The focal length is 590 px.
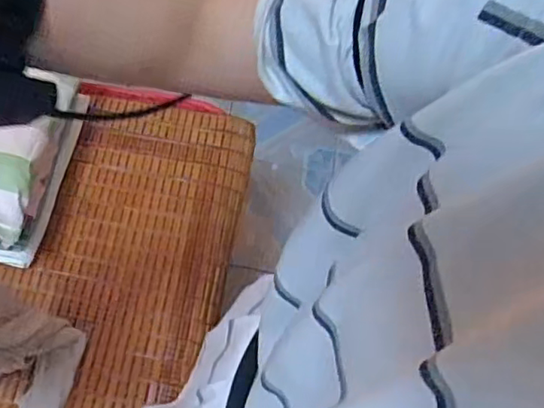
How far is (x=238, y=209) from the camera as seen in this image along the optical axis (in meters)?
1.003

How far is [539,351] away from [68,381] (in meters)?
0.736

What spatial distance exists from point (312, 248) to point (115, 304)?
594mm

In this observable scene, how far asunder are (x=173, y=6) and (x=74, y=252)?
27.05 inches

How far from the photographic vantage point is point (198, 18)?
32.9 centimetres

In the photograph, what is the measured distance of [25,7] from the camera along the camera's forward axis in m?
0.281

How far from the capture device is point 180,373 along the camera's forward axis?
33.29 inches

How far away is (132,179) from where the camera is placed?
0.990 m

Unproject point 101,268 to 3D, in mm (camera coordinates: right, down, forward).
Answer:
(-271, 100, 914)

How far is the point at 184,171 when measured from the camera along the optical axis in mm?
1003

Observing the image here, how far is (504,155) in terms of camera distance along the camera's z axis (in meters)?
0.235

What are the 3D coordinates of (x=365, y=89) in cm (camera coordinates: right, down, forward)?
(4.4, -5.8, 30.2)

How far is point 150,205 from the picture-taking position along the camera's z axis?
983 mm

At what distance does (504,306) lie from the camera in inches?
8.67

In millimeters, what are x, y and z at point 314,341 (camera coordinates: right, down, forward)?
(20, 70, 320)
